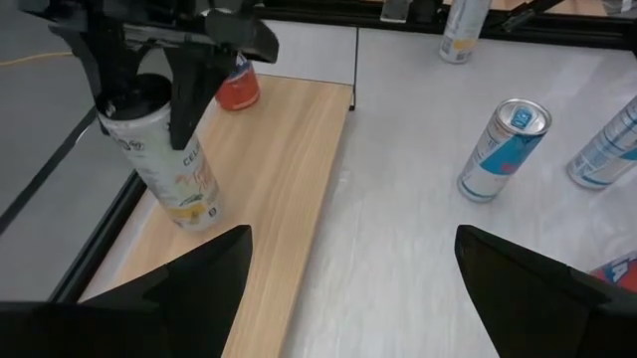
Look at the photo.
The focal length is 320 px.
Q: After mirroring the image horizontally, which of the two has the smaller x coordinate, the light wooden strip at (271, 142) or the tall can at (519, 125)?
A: the tall can
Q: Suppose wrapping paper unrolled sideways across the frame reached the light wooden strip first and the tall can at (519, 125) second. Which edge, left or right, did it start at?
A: left
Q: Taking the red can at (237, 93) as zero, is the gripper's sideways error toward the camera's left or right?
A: right
